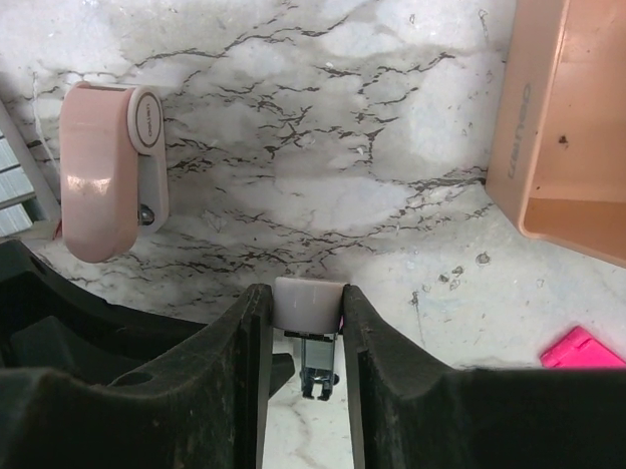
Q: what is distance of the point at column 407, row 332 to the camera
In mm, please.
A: 209mm
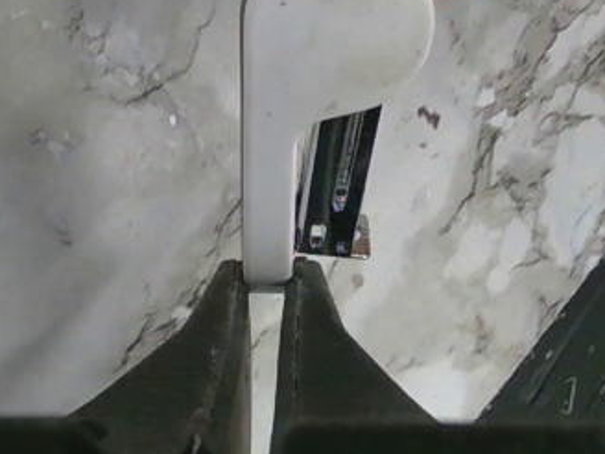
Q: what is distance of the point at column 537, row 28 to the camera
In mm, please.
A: 262mm
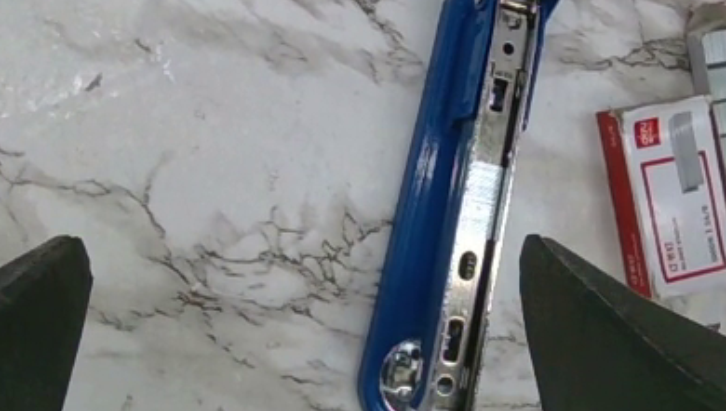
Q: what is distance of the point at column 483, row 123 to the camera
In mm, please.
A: 255mm
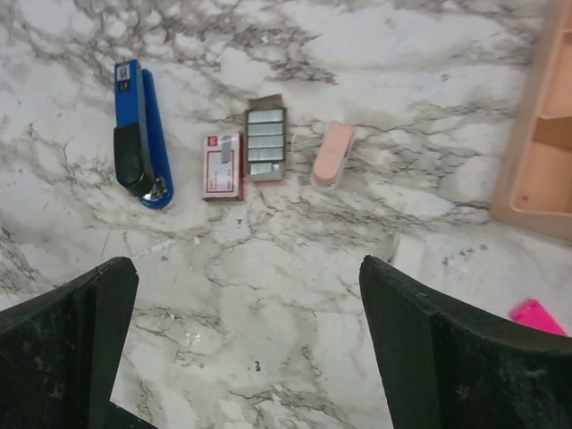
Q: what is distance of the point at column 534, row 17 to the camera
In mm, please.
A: 388mm
